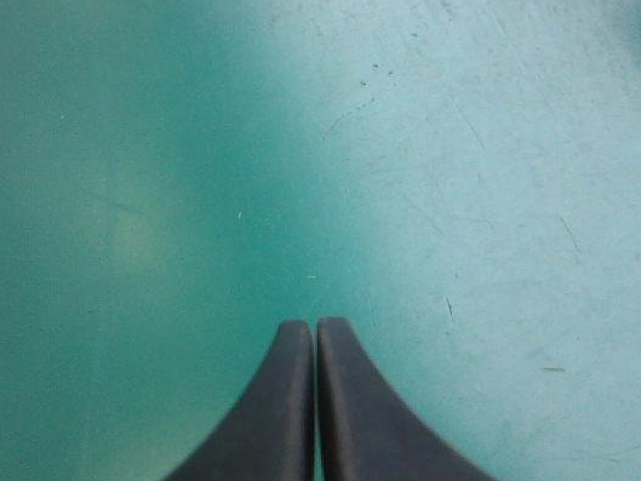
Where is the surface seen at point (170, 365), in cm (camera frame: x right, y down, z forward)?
(-7.4, 6.1, 29.9)

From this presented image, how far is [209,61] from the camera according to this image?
35.8 cm

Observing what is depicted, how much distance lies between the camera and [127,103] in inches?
14.10

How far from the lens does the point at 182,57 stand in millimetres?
363

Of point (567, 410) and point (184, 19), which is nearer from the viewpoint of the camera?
point (567, 410)

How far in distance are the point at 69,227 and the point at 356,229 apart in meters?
0.163

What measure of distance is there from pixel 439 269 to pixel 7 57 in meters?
0.311

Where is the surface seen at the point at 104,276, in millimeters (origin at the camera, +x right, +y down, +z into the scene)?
(-116, 19, 321)

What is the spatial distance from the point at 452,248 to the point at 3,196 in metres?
0.259

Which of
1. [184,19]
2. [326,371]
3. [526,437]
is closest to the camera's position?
[326,371]

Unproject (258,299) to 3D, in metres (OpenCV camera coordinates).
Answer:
(-0.031, 0.030, 0.302)

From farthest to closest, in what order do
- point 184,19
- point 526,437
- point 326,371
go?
1. point 184,19
2. point 526,437
3. point 326,371

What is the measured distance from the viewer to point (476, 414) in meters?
0.267

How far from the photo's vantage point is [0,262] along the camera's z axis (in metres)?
0.336

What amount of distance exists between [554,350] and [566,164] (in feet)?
0.300

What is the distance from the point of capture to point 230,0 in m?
0.371

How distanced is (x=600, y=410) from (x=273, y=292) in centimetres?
15.3

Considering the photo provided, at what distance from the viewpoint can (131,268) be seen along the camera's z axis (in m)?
0.320

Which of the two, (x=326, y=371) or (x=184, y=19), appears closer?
(x=326, y=371)

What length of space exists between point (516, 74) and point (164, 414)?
0.249 metres

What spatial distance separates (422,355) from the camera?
279 mm

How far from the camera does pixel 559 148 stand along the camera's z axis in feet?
0.982
